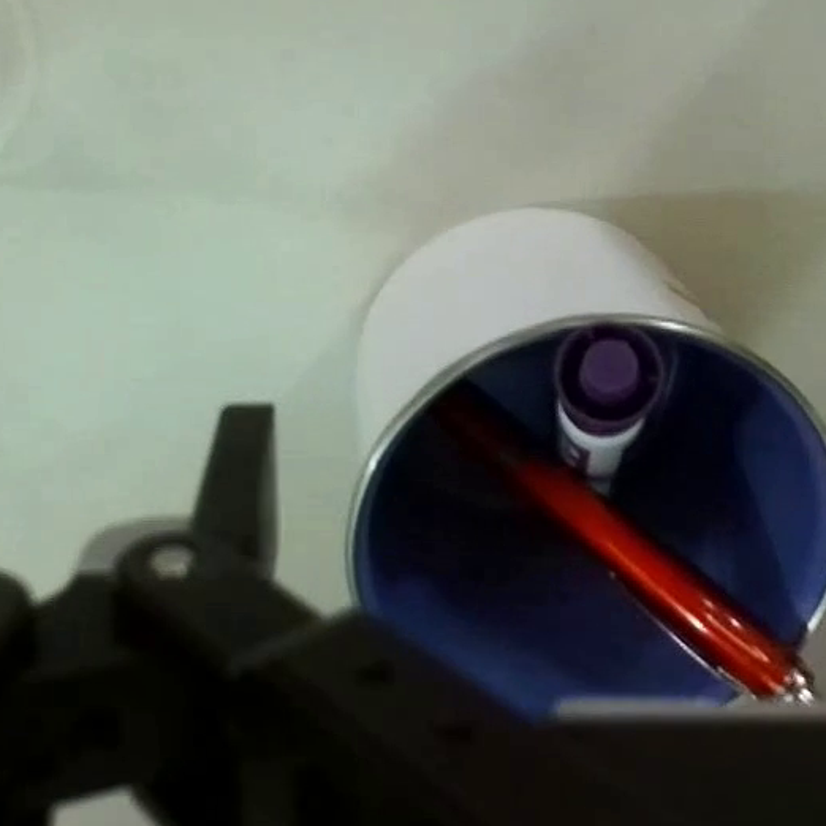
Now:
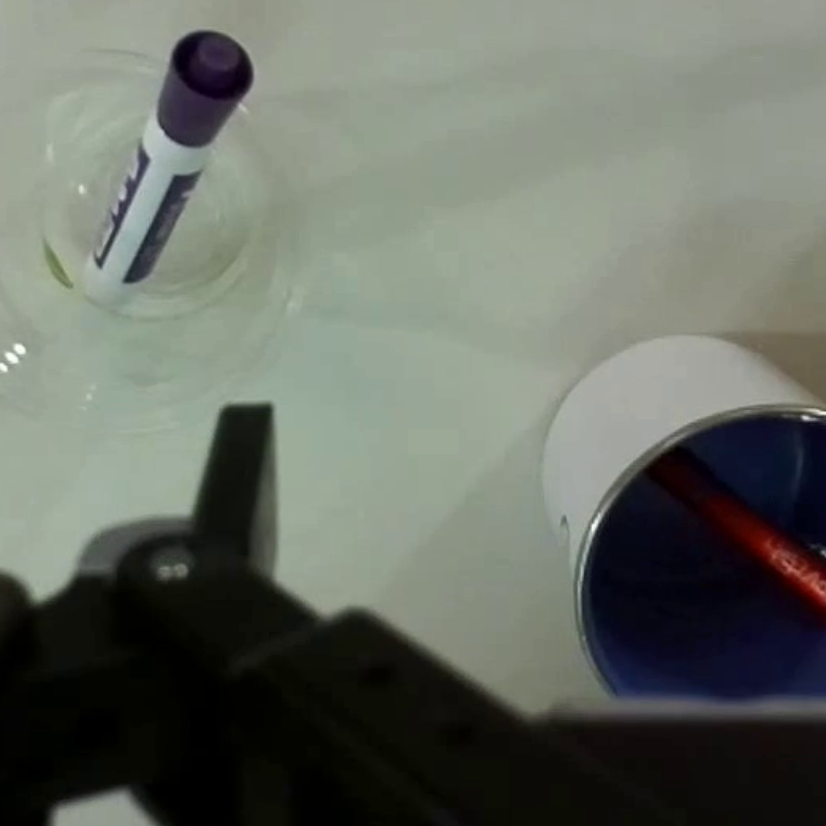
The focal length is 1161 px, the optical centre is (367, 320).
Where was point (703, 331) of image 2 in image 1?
[555, 201]
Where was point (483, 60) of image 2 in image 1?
out of view
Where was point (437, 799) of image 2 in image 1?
on the gripper
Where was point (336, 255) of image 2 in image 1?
[77, 114]
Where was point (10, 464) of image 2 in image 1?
out of view
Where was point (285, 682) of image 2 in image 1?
on the gripper
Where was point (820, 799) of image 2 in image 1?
on the gripper
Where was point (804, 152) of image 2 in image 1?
out of view
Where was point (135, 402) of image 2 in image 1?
out of view
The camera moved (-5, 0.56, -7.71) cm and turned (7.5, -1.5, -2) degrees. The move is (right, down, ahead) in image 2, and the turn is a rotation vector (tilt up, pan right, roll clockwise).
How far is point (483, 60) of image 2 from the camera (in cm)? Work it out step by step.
Match in image 1: out of view, so can't triangulate
Depth ≈ 34.1 cm
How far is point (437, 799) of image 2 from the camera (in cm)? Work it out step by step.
Match in image 1: it moves with the camera, so can't triangulate
Depth ≈ 7.8 cm
